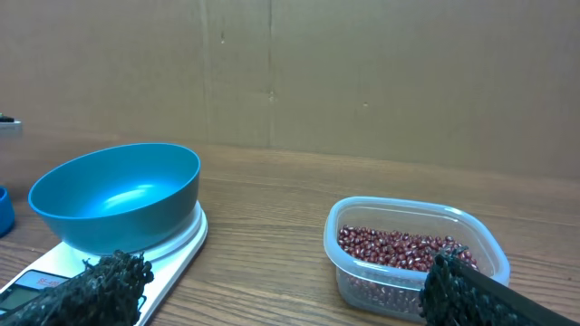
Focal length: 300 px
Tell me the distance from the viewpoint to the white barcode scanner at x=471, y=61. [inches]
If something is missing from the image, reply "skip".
skip

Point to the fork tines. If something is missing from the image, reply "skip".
skip

